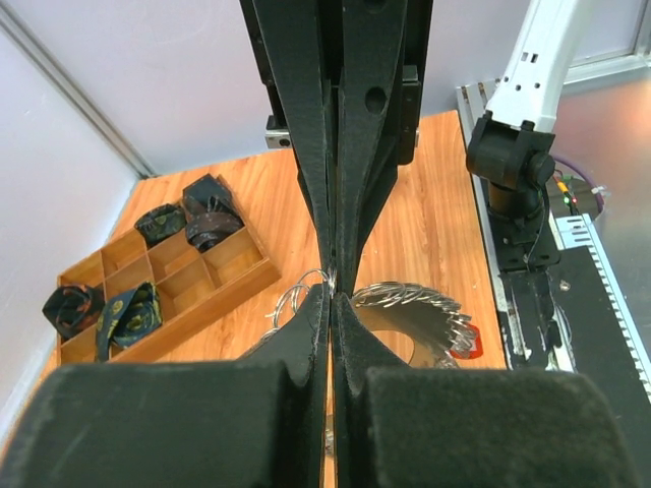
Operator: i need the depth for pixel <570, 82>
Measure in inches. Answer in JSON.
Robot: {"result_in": 25.9}
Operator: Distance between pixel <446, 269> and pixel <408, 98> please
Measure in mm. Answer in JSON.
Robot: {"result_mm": 380}
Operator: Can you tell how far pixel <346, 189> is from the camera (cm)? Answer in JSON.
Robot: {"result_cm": 15.2}
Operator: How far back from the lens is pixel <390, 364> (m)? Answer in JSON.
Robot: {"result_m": 0.080}
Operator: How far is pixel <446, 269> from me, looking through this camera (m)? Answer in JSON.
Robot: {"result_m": 0.521}
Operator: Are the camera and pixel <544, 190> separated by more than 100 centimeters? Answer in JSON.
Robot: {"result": false}
